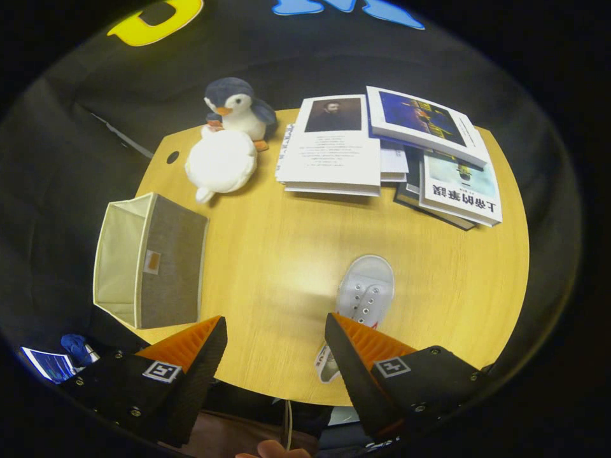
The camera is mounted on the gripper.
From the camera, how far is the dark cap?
Not in the image.
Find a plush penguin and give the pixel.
(237, 107)
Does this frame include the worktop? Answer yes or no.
Yes.
